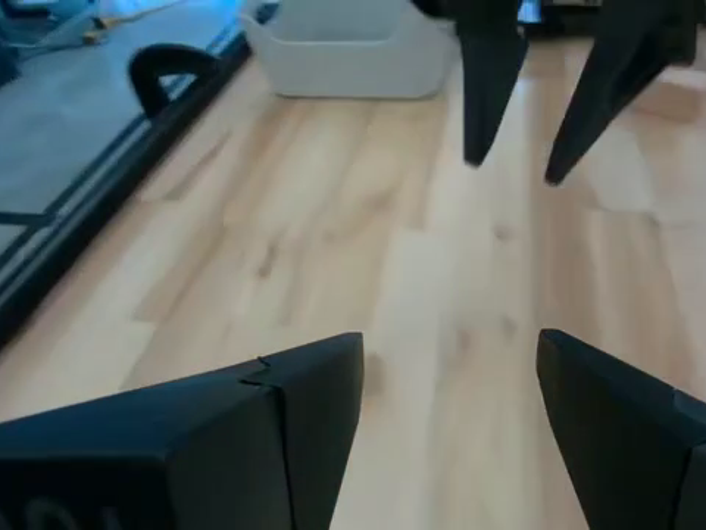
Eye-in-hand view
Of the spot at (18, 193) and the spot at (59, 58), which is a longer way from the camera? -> I think the spot at (59, 58).
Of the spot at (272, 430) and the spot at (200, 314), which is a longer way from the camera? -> I think the spot at (200, 314).
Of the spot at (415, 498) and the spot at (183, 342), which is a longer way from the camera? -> I think the spot at (183, 342).
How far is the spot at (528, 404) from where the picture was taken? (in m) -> I'd say 0.226 meters.
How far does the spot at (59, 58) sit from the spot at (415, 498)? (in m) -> I get 3.824 meters.
